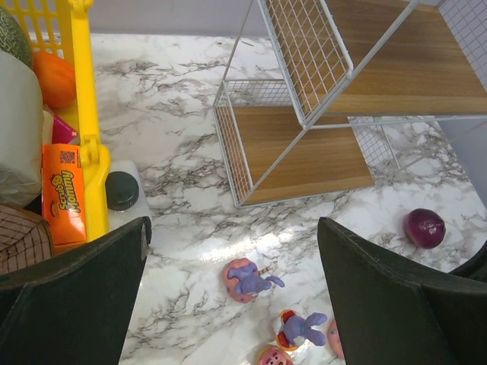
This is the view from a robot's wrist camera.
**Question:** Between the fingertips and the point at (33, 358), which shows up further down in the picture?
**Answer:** the point at (33, 358)

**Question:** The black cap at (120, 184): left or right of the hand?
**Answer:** left

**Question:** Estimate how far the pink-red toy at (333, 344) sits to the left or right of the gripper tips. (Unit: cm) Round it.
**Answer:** right by 14 cm

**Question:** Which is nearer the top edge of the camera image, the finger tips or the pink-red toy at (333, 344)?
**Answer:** the finger tips

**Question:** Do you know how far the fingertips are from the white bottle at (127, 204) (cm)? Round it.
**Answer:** 16 cm

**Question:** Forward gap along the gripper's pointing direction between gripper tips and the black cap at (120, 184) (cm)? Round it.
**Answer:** 10 cm

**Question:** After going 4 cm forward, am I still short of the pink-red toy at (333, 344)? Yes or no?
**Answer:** no

